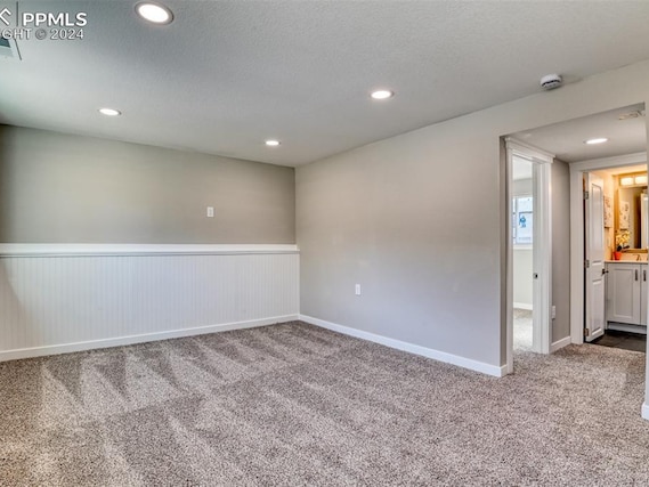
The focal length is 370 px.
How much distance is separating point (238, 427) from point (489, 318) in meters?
2.13

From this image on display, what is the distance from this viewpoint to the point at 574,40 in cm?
203

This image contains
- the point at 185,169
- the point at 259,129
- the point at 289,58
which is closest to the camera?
the point at 289,58

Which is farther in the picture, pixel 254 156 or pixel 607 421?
pixel 254 156

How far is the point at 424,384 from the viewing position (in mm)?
2830

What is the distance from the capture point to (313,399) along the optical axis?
8.28 feet

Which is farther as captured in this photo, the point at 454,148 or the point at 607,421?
the point at 454,148

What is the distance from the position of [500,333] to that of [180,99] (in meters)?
3.12

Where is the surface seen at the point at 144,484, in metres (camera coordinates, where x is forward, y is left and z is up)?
(1.62, 0.81, -1.08)

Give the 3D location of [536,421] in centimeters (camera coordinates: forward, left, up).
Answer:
(229, -128, -108)

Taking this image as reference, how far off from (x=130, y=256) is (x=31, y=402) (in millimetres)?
1738

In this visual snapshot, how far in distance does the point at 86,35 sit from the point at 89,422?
2.19 metres

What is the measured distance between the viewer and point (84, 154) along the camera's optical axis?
3.67 meters

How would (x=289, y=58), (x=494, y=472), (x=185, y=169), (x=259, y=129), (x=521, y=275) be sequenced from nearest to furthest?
(x=494, y=472)
(x=289, y=58)
(x=259, y=129)
(x=185, y=169)
(x=521, y=275)

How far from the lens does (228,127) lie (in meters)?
3.45

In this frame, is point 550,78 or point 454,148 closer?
point 550,78

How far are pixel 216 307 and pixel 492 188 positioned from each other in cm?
326

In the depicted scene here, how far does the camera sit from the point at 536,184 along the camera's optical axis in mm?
3726

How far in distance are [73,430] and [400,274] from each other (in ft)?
9.50

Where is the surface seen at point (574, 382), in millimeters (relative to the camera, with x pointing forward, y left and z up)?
(2943, -1929, -1079)

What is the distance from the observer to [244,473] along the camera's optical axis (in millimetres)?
1717

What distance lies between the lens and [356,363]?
331 centimetres

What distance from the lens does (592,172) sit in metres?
4.19
